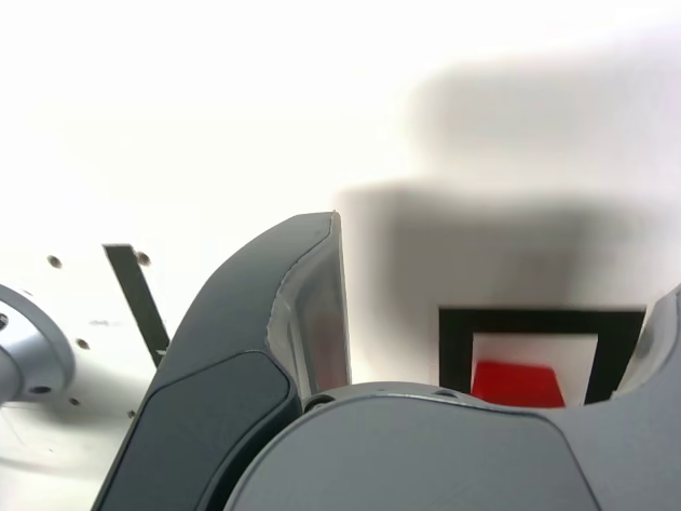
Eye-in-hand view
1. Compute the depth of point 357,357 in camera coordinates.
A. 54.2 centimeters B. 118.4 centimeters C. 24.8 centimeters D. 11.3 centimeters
C
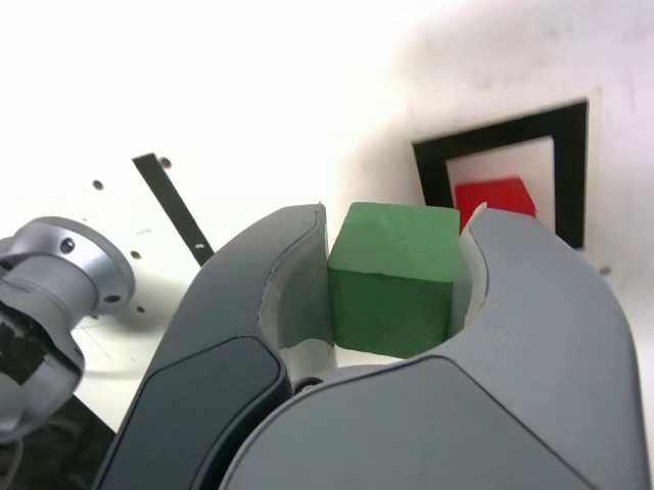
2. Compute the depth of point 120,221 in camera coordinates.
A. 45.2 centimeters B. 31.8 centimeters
B
